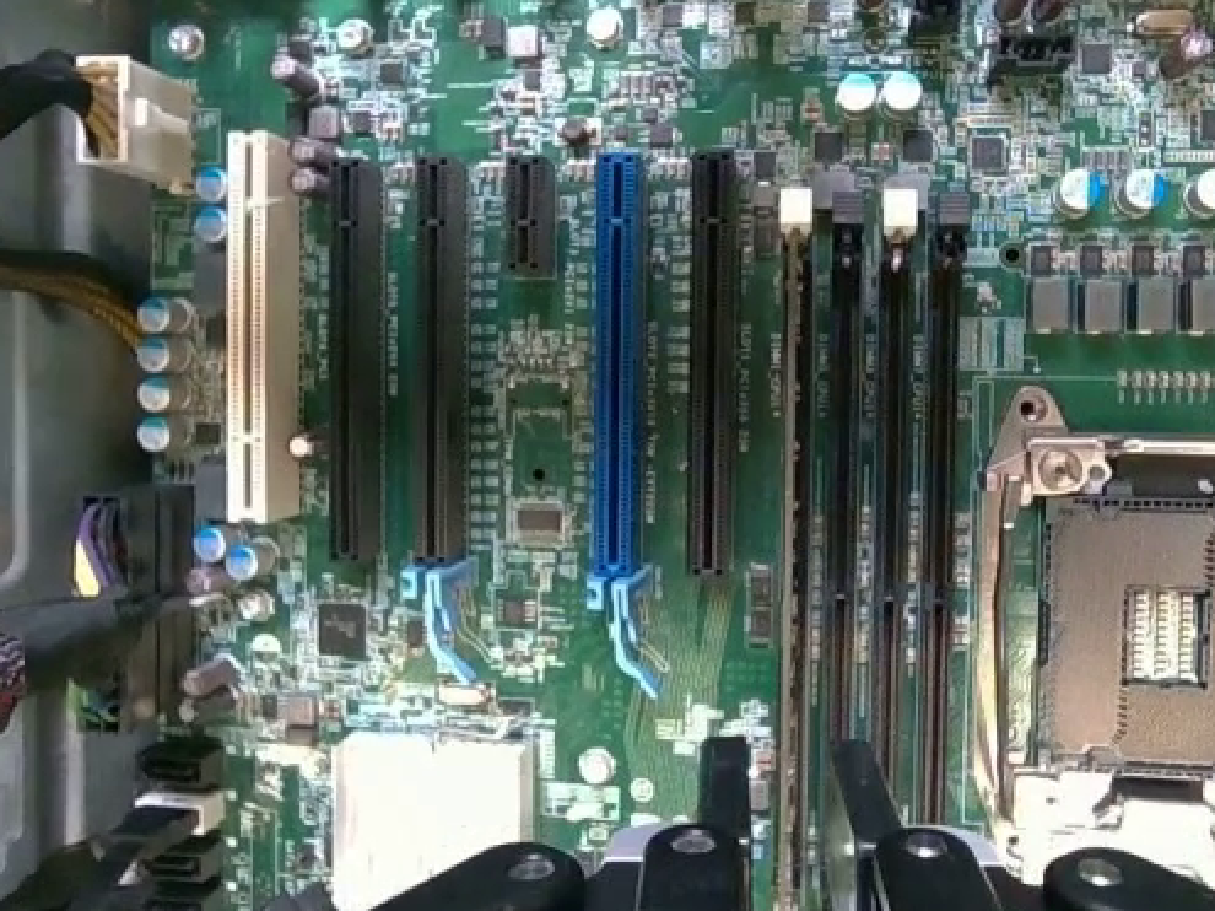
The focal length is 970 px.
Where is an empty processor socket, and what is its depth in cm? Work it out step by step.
Position in the image: (1169, 627)
Edges: (1162, 771), (1171, 499)
Size in the image = sqrt((1171 - 1162)^2 + (771 - 499)^2) = 272 px
Real size: about 5.8 cm
Depth = focal length * real size / size in the image = 970 * 5.8 / 272 = 20.7 cm
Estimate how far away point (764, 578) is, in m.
0.21
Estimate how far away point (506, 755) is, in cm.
21.5
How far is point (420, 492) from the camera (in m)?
0.21
